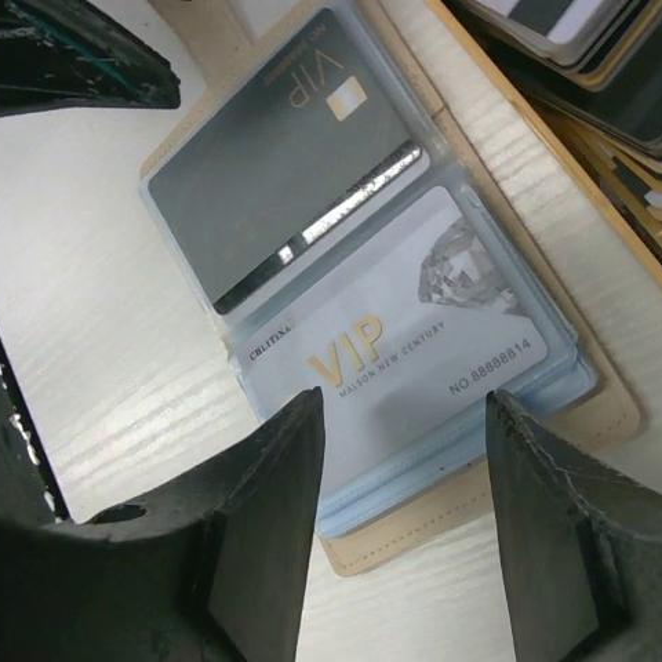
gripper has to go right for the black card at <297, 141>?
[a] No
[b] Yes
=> [a]
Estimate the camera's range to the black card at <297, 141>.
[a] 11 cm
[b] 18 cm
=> [b]
